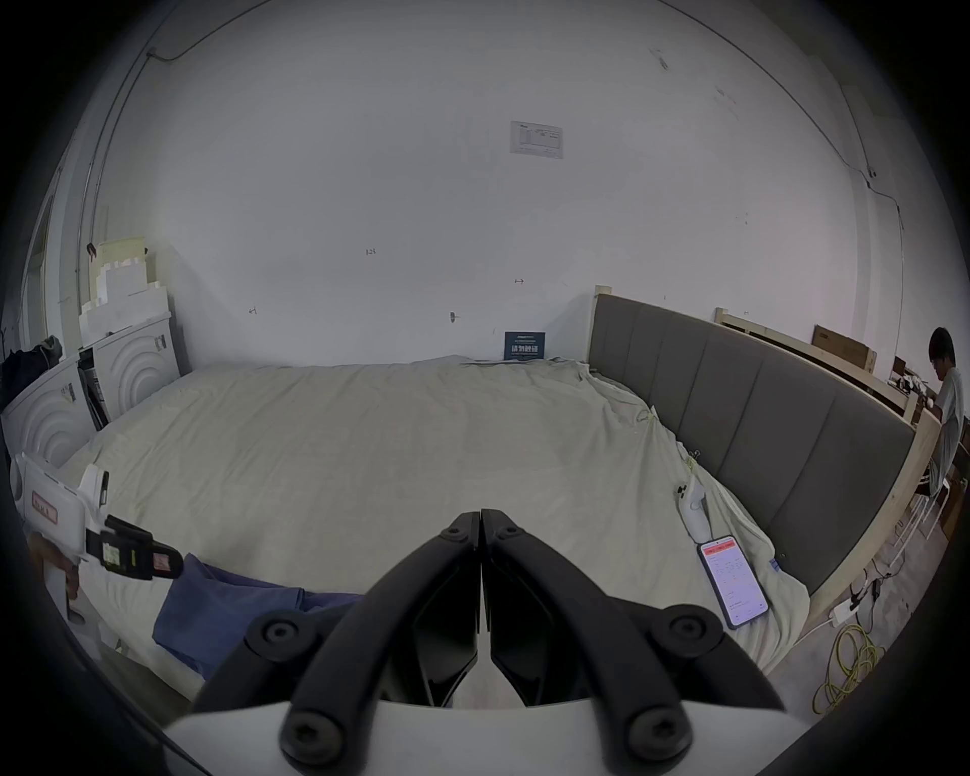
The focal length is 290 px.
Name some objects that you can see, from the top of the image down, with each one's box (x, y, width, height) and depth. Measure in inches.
- dark blue sign: [504, 332, 41, 28]; 48.5 in
- white handheld device: [677, 472, 35, 72]; 15.4 in

